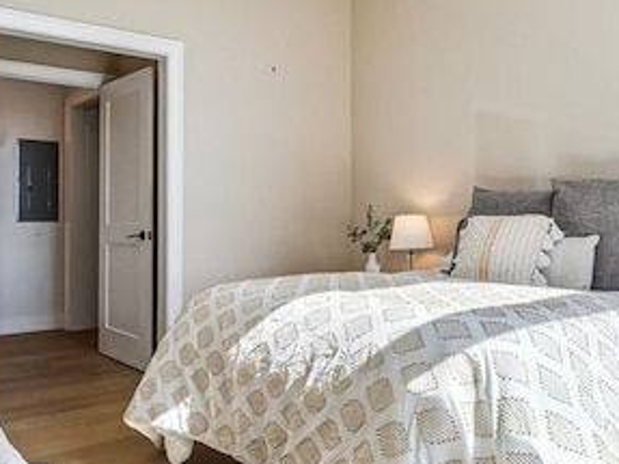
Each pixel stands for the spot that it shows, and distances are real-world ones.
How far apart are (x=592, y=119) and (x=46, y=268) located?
483cm

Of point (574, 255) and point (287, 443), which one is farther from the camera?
point (574, 255)

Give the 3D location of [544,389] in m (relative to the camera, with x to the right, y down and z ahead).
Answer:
(0.58, 0.39, 1.62)

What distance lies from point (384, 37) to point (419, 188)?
116 centimetres

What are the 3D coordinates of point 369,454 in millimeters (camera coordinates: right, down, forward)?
(158, 586, 1714)

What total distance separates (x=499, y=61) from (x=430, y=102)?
56 centimetres

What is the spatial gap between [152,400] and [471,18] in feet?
9.87

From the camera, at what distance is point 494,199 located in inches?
139

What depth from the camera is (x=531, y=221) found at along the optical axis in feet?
10.1

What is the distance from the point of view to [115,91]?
15.7 feet

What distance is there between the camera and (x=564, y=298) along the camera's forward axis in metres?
2.20

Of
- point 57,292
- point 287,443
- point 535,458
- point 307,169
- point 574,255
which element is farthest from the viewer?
point 57,292

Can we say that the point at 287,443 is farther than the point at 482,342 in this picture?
Yes

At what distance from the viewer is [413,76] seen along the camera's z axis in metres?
4.48

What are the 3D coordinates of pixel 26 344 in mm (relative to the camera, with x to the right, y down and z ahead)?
(-2347, 930, 5295)

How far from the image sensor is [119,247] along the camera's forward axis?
15.5 feet

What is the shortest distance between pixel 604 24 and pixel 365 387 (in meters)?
2.66

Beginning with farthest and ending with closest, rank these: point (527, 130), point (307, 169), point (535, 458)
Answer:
point (307, 169), point (527, 130), point (535, 458)

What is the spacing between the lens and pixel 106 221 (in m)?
4.89

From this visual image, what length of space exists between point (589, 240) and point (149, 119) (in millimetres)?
2842

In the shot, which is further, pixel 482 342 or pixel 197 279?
pixel 197 279

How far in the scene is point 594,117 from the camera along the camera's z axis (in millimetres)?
3517

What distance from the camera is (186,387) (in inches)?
99.9
